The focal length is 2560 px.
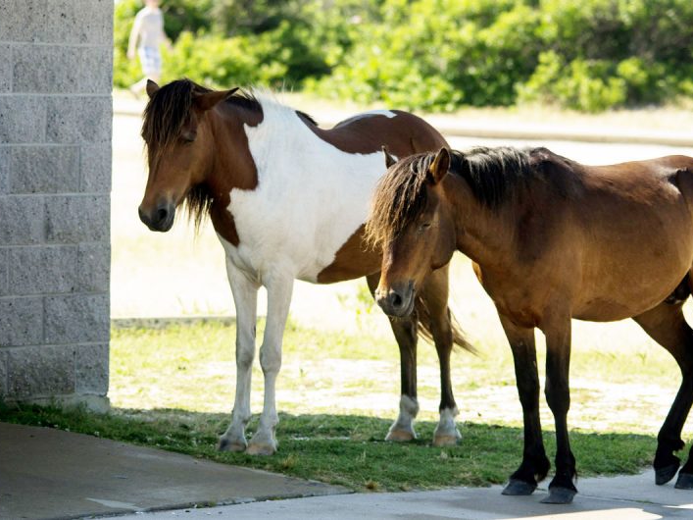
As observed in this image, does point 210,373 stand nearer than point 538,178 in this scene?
No

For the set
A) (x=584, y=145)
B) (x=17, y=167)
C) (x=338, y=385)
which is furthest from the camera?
(x=584, y=145)

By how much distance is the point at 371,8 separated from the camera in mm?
65226

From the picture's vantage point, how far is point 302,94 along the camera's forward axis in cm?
5519

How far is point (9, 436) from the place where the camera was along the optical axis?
44.4ft

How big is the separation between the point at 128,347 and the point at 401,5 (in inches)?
1462

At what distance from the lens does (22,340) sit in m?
15.1

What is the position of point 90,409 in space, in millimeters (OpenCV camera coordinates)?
(-1561, 912, 15613)

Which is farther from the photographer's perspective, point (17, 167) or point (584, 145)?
point (584, 145)

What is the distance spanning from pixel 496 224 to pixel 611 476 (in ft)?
6.96

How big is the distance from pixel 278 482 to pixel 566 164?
2.15m

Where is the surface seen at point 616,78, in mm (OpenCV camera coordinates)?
(5432, -3664, 51503)

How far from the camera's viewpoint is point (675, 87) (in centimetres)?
5127

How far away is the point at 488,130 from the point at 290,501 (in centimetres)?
3030

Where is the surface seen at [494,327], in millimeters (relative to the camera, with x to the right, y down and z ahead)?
(1314, 596, 22702)

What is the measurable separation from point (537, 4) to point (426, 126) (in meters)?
40.4

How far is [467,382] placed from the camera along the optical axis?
19675 mm

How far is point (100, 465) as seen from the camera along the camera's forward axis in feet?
41.6

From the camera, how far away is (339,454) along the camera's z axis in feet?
46.1

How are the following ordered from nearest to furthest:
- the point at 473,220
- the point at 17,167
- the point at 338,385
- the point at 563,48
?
1. the point at 473,220
2. the point at 17,167
3. the point at 338,385
4. the point at 563,48

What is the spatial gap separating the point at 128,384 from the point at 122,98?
33.7 metres

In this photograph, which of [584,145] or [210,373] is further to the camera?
[584,145]

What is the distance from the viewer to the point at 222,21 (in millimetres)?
62090
